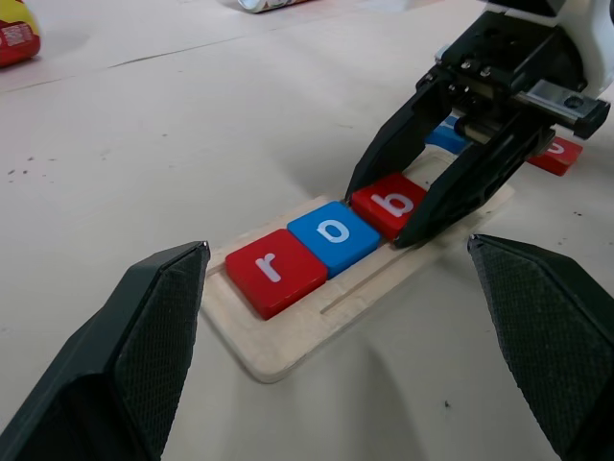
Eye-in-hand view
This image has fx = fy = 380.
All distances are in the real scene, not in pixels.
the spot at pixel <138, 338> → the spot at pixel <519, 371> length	0.077 m
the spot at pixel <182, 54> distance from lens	0.334 m
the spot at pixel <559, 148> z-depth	0.237 m
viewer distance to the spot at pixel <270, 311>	0.145 m
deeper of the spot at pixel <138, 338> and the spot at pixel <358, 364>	the spot at pixel <358, 364>
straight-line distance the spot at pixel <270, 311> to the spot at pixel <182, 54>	0.283 m
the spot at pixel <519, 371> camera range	0.081 m
